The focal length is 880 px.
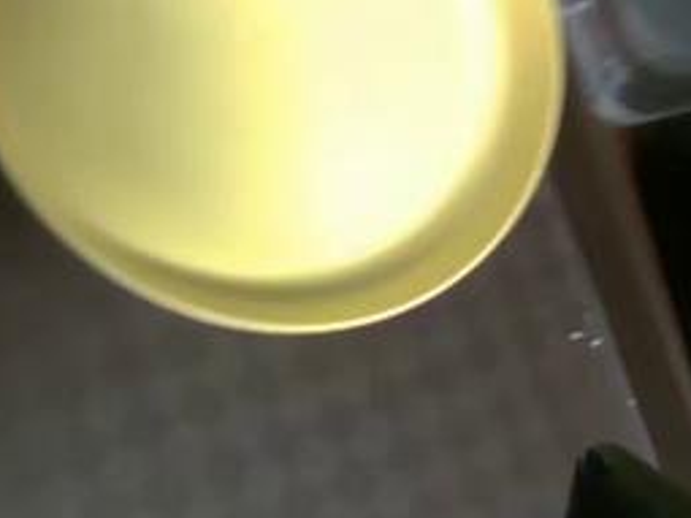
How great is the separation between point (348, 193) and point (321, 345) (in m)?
0.046

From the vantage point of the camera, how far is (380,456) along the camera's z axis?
0.265 metres

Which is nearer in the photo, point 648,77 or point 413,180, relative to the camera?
point 413,180

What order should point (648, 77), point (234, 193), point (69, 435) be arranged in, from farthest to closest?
point (648, 77) > point (234, 193) > point (69, 435)

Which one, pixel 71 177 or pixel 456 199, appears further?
pixel 456 199

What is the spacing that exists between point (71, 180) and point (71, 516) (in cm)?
8.8

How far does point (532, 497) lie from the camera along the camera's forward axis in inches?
11.20

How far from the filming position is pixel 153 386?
241 millimetres

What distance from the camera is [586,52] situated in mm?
313

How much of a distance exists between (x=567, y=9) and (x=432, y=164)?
8.3cm

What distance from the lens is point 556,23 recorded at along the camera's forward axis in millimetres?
287

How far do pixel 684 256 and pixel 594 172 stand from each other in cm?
3.9

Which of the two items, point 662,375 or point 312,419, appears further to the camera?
point 662,375

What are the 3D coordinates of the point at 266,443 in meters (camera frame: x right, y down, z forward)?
(-0.023, 0.051, 0.252)

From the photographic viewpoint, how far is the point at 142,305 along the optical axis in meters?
0.242

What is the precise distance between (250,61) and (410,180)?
0.062 metres

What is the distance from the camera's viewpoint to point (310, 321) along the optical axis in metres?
0.243

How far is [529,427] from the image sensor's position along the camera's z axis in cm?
28.7

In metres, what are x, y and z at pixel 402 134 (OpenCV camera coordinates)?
(0.017, -0.040, 0.280)

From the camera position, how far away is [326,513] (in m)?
0.257

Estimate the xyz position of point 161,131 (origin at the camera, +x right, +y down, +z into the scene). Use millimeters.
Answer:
(-53, -37, 248)

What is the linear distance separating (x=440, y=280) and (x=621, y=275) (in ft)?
0.264

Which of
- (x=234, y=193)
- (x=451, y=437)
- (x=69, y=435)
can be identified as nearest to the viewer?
(x=69, y=435)
